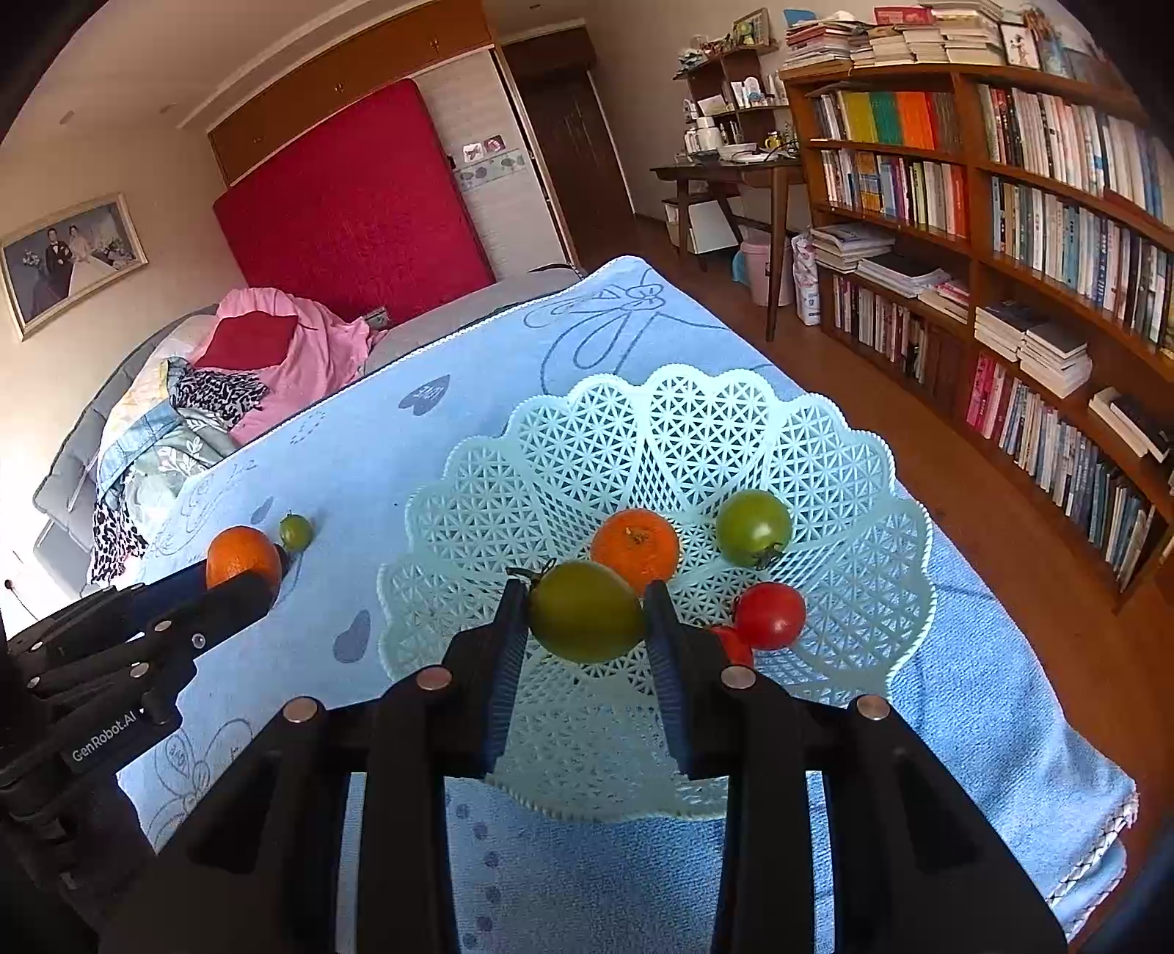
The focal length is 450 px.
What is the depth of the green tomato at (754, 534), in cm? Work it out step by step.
Real size: about 3.5 cm
Edge pixels: (754, 489), (754, 568)
Size in the image = 568 - 489 = 79 px
Depth = focal length * real size / size in the image = 450 * 3.5 / 79 = 19.9 cm
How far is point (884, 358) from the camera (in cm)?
138.7
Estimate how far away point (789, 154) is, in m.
1.31
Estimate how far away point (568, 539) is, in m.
0.23
